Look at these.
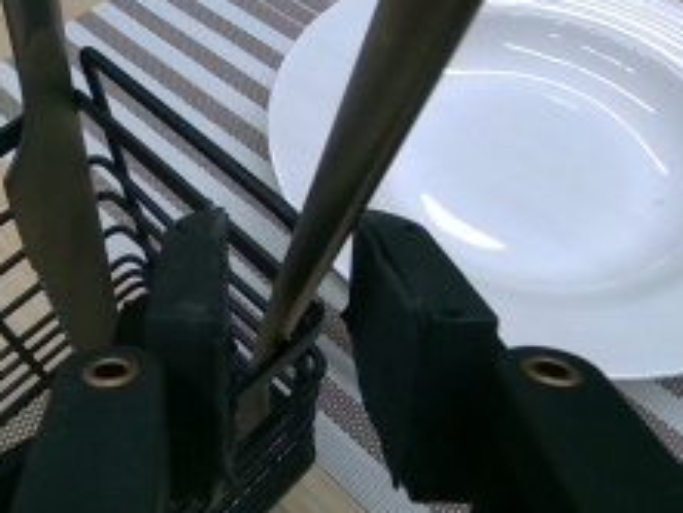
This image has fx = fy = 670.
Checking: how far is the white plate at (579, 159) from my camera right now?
11.9 inches or so.
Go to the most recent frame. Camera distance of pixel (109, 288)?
I'd say 6.9 inches.
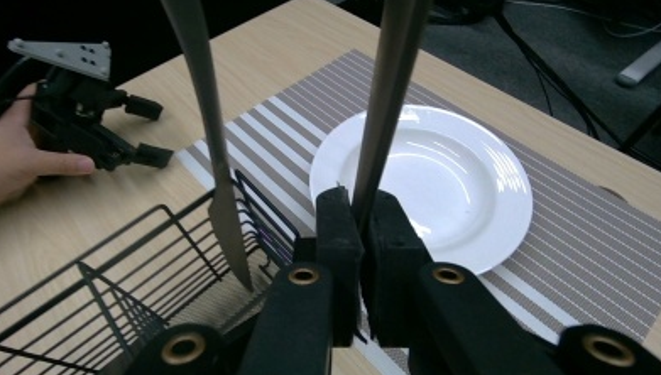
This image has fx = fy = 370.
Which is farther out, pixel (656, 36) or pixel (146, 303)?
Pixel (656, 36), it's more distant.
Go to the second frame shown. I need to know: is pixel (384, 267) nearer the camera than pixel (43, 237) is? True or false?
True
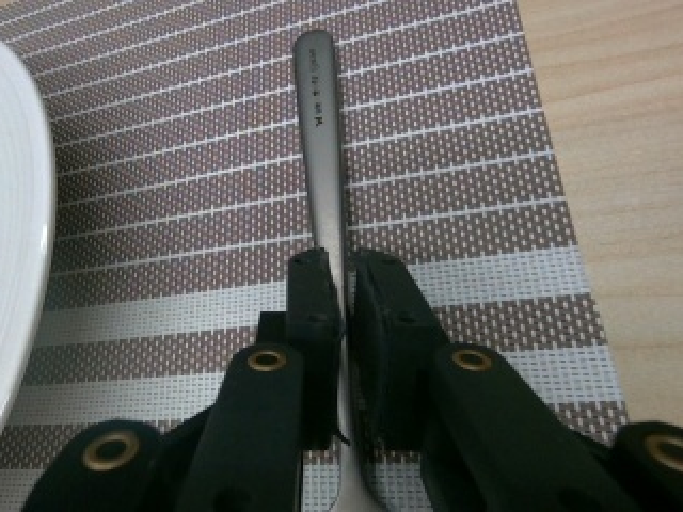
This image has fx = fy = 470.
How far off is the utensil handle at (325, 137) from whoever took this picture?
5.1 inches or so.
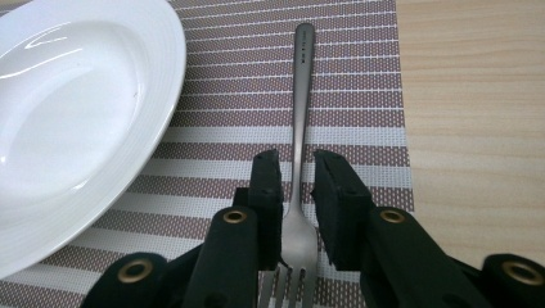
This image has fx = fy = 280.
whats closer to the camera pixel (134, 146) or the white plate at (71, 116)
It looks like pixel (134, 146) is nearer.
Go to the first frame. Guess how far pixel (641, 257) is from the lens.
It's 10.7 inches away.
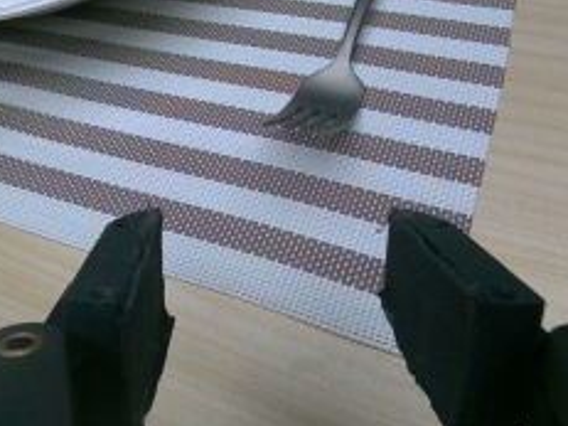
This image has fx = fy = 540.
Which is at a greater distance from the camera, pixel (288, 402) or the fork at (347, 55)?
The fork at (347, 55) is further away.
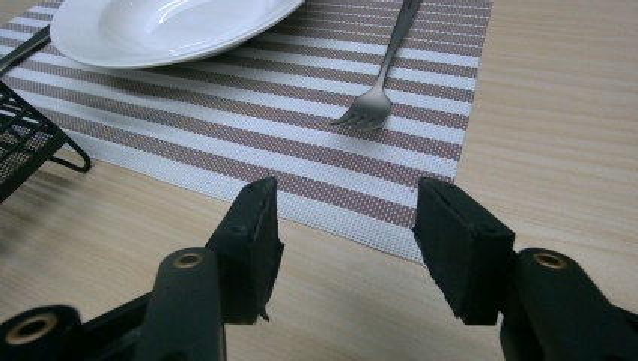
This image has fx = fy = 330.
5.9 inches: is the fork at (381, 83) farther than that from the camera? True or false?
True
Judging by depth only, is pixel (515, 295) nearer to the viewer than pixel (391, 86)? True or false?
True
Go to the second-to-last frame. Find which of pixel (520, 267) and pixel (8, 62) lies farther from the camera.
Pixel (8, 62) is deeper.
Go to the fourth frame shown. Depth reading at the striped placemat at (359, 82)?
6.5 inches from the camera.
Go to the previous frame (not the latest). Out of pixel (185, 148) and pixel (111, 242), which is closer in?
I'd say pixel (111, 242).
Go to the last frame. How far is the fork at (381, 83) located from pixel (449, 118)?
1.9 inches or so.
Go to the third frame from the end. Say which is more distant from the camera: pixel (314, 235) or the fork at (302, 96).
The fork at (302, 96) is further.
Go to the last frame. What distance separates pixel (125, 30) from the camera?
I'd estimate 10.5 inches.
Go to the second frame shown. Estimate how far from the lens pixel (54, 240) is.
The depth is 14.2 inches.
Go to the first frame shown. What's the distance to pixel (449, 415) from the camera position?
Pixel (449, 415) sits about 3.1 inches away.
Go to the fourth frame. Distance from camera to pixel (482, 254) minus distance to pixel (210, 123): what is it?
Around -2.3 inches, I think.
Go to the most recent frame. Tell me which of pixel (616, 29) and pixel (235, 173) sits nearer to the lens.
Pixel (235, 173).
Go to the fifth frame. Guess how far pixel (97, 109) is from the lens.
Looks like 7.8 inches.
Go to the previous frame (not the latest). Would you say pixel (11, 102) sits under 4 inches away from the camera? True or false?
False
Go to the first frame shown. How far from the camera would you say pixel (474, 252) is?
Depth: 10.7 inches.
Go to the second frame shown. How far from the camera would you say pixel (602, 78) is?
Maybe 57.6 inches.
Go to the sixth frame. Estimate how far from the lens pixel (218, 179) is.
It's about 7.1 inches away.
